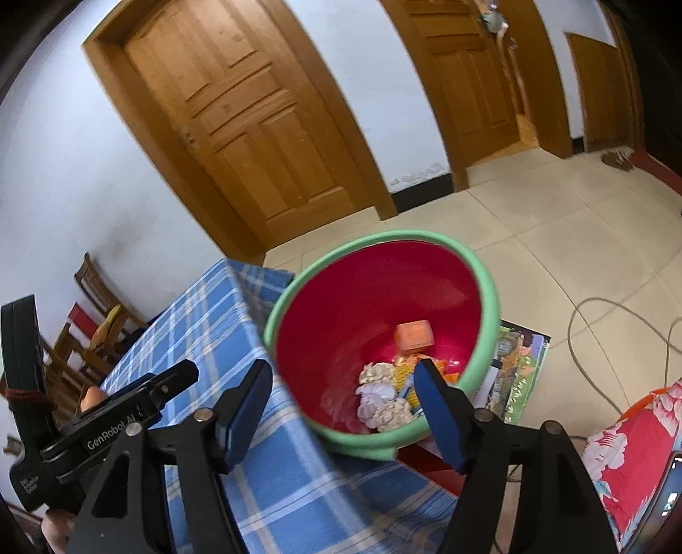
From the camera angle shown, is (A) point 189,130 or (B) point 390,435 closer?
(B) point 390,435

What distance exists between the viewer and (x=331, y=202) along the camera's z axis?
1.477m

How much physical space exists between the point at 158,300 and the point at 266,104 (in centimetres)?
151.2

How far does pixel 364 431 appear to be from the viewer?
1.170ft

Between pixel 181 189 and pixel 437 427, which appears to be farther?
pixel 181 189

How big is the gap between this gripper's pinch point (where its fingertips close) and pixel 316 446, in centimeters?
8.1

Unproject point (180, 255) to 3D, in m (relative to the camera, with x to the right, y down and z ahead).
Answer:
(-0.992, -0.249, 1.380)

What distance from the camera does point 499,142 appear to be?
4.312ft

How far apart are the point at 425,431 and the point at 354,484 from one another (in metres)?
0.075

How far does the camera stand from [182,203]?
1.150m

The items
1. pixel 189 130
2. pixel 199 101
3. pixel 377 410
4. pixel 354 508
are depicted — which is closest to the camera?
pixel 354 508

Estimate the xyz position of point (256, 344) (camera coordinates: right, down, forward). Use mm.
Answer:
(-89, 50, 261)

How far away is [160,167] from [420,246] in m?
1.377

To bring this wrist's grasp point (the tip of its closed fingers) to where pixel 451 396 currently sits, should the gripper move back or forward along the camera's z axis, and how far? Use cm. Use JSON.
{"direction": "back", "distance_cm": 4.6}

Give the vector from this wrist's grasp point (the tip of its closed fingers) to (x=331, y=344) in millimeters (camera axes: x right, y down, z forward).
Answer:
(-16, 36, 256)

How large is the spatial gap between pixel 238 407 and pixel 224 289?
344 mm

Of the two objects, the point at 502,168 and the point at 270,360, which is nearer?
the point at 270,360

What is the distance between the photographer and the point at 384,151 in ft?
3.576

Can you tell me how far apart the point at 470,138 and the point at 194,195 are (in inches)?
64.50

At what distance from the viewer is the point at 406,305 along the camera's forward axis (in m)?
0.384

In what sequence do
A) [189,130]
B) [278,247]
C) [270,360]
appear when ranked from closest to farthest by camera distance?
[270,360] < [189,130] < [278,247]

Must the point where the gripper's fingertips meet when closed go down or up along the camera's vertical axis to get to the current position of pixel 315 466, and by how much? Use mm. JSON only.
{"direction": "down", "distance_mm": 78}

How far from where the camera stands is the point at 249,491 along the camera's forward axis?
0.490 ft

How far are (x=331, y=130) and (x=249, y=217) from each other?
2.377ft

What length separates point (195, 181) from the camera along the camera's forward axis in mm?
1172

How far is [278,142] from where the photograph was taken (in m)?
1.211

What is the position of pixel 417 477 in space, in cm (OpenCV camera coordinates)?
(6.6, 15.7, 18.1)
